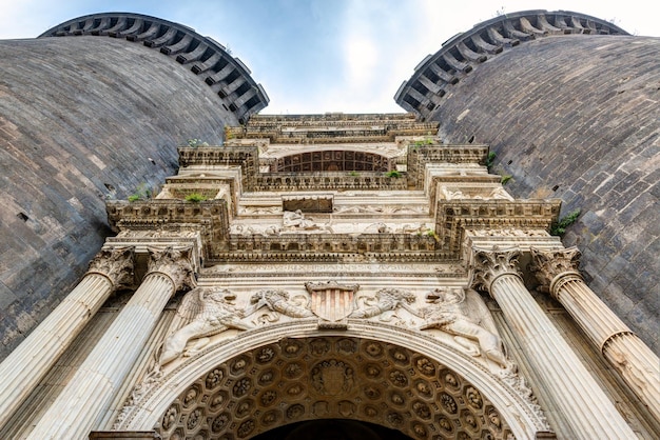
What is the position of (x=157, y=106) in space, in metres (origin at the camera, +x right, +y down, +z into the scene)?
(-7.13, -4.69, 21.27)

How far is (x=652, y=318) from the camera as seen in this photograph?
9344mm

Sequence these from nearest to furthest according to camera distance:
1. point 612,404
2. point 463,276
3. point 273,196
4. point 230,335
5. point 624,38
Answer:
1. point 612,404
2. point 230,335
3. point 463,276
4. point 273,196
5. point 624,38

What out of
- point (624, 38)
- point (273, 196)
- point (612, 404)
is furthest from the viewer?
point (624, 38)

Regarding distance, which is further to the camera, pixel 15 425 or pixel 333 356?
pixel 333 356

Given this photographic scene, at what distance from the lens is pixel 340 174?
18094 millimetres

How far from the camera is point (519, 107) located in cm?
1977

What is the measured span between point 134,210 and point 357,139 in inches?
615

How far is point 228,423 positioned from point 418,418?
3.56m

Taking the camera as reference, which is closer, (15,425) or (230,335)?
(15,425)

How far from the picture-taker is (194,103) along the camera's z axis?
25.3 m

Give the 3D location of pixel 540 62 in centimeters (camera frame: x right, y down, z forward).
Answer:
(911, -682, 2225)

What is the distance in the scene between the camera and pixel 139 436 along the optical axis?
704cm

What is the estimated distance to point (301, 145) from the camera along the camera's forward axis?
26.1 m

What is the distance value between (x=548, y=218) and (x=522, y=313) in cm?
391

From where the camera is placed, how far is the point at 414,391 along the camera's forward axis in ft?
31.5

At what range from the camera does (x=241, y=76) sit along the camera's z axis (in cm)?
3294

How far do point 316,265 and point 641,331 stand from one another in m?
6.63

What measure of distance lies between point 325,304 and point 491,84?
1794cm

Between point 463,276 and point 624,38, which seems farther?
point 624,38

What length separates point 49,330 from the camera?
8.23m

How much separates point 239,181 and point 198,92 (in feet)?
41.4

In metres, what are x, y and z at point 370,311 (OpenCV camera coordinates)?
(0.80, 1.80, 10.12)
